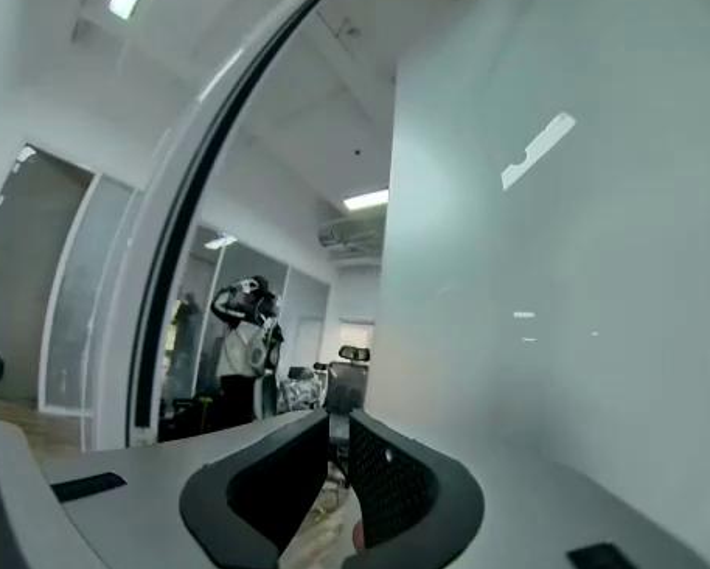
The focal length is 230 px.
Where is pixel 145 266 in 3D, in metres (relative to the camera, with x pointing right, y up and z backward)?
(-0.256, 0.025, -0.224)

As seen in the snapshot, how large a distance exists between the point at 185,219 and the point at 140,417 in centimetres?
25.9

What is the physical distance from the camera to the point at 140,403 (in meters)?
0.193

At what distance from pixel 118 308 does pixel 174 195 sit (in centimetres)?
16.5

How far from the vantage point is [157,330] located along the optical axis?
0.224 meters

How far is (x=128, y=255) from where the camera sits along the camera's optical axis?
0.699ft

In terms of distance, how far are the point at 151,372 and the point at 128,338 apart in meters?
0.050

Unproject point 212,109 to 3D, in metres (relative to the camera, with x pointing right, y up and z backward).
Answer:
(-0.227, 0.293, -0.296)

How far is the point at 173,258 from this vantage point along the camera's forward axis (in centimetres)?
24.8

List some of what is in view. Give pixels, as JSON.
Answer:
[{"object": "door pane", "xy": [606, 243]}, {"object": "person", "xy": [244, 347]}]

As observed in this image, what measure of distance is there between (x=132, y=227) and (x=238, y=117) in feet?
0.830

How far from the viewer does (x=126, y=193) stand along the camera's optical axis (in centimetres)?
156.4

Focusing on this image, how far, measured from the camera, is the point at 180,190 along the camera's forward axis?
261 millimetres

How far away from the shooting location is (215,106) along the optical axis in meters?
0.299

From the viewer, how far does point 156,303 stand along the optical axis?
0.745ft
